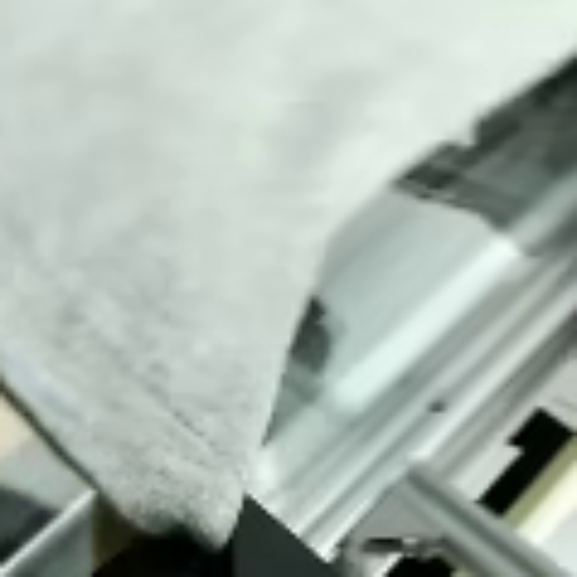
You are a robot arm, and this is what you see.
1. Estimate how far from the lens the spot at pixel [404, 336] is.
Around 44.3 centimeters.
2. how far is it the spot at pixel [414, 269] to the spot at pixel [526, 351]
Around 20.1 centimeters.
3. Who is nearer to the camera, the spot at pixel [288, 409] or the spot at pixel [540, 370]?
Looks like the spot at pixel [288, 409].
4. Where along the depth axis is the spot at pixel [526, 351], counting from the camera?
Roughly 59.4 centimeters.
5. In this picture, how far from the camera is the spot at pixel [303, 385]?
It's 39.0 centimeters away.
